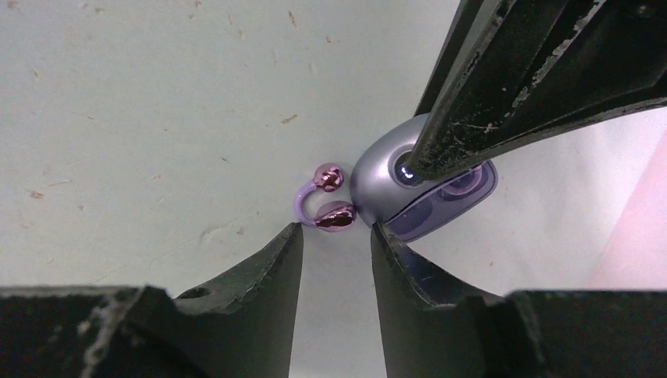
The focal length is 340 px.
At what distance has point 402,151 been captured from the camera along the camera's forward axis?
0.140m

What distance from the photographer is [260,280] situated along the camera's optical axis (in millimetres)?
83

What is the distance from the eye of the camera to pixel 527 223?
0.287 metres

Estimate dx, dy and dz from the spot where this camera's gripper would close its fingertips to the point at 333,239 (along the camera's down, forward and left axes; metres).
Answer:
(0.007, 0.017, 0.001)

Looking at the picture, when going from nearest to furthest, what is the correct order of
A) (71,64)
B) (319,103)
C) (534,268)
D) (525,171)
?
(71,64) → (319,103) → (525,171) → (534,268)

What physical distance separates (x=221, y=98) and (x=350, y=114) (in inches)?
2.28

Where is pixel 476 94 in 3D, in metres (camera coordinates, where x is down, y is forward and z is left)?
(-0.031, 0.110, -0.046)

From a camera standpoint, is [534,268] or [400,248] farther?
[534,268]

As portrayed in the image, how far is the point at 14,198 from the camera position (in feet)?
0.310

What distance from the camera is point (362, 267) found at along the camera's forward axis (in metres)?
0.183

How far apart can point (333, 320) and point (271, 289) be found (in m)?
0.110

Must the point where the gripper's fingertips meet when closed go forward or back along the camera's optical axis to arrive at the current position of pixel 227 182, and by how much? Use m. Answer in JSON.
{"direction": "back", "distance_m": 0.021}

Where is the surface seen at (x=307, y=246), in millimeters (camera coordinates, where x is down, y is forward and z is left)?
(26, 158, 14)

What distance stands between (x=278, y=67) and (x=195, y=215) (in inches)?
2.51

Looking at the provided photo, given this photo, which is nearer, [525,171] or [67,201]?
[67,201]

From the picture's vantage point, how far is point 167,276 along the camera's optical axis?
0.408ft

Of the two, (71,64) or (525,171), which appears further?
(525,171)

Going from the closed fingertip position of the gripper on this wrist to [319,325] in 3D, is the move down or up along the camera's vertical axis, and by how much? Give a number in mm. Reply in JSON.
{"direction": "down", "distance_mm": 53}

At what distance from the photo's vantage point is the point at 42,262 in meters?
0.102

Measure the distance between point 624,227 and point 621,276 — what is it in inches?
2.72

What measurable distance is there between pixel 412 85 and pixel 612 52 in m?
0.084

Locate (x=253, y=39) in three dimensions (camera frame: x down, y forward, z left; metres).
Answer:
(-0.054, 0.121, 0.030)

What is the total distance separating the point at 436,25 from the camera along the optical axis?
17.0 centimetres

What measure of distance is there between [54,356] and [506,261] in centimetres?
30.6

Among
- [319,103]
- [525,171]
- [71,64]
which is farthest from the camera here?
[525,171]

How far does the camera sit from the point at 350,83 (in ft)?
0.490

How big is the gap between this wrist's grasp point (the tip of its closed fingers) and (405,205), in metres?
0.033
